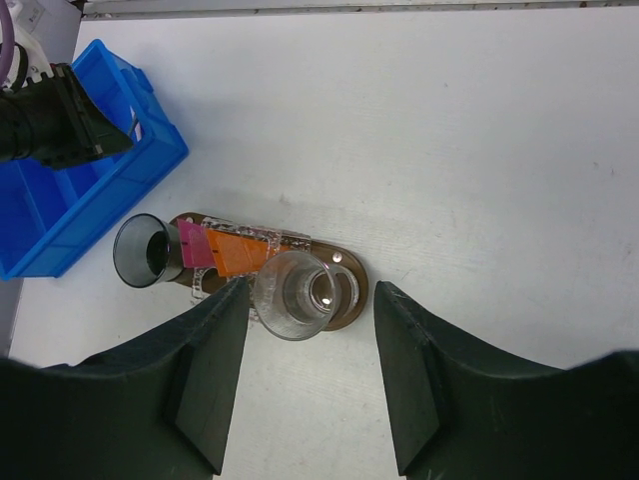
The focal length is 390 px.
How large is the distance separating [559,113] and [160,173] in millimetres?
532

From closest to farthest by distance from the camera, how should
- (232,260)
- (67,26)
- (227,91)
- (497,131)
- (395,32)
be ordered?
(232,260), (497,131), (395,32), (227,91), (67,26)

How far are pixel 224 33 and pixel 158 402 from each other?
633 mm

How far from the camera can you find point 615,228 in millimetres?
387

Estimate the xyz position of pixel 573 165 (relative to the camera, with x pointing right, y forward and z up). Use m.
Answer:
(0.267, 0.405, 0.076)

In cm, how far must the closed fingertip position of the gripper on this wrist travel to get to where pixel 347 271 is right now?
29.9

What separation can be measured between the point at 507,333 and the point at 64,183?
0.72 meters

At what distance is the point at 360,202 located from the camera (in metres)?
0.49

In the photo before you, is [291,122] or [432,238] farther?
[291,122]

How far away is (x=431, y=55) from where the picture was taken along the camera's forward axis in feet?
1.54

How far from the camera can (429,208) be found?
45.5 cm

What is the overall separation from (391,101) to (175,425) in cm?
47.4

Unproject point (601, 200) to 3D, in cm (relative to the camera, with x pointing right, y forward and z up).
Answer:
(28.7, 39.3, 3.9)

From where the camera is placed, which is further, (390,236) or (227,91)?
(227,91)

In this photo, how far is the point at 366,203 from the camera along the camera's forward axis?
48.3 centimetres

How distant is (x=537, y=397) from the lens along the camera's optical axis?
0.04 meters

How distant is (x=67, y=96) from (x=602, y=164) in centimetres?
54.2

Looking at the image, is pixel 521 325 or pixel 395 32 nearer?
pixel 521 325

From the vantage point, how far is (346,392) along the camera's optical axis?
0.47 meters

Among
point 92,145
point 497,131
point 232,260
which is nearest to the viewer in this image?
point 232,260

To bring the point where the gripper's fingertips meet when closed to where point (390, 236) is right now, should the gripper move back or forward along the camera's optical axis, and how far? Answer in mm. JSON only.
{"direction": "forward", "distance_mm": 319}

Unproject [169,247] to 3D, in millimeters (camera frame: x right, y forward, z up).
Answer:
(-157, 417, -9)

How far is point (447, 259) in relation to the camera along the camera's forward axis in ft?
1.45

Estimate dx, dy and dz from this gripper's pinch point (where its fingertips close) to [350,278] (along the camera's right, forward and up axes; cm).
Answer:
(4.0, 28.4, -2.5)

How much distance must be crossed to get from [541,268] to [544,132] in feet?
0.48

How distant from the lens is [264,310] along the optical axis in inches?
14.86

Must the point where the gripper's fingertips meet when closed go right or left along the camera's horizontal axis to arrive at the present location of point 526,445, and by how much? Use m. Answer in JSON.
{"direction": "right", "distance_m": 0.029}
